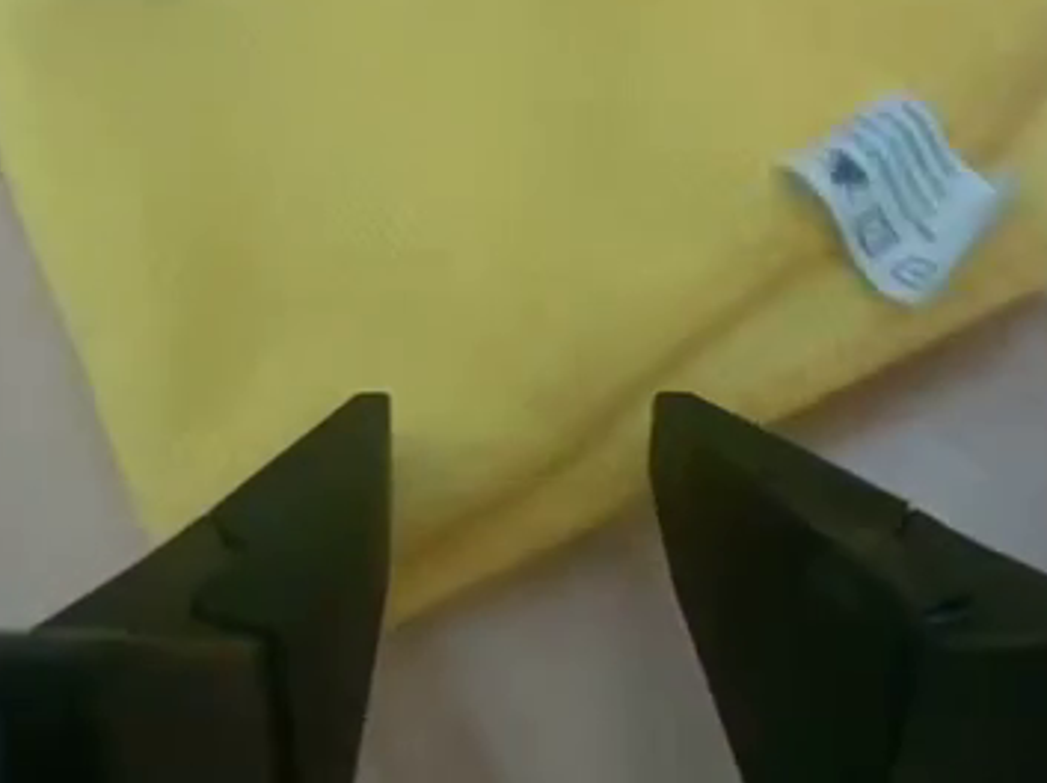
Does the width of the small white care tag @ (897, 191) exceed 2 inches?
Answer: no
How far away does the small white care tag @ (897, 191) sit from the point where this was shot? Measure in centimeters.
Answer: 12.1
